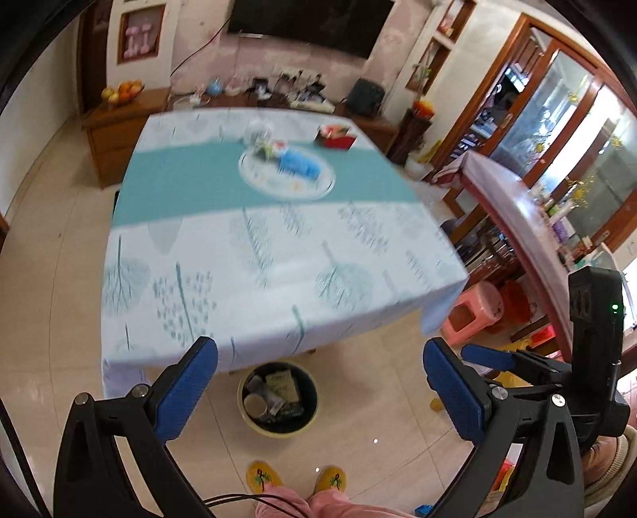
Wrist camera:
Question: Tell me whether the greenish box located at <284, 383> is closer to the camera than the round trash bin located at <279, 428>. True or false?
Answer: false

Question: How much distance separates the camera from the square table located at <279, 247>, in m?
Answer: The square table located at <279, 247> sits about 0.362 m away.

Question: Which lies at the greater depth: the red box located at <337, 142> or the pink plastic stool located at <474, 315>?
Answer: The pink plastic stool is further away.

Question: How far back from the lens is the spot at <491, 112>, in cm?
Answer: The depth is 169.2 cm.

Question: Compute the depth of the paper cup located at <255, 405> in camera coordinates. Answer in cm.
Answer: About 62.4 cm.

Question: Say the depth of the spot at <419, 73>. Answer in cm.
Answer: That's 150.1 cm.

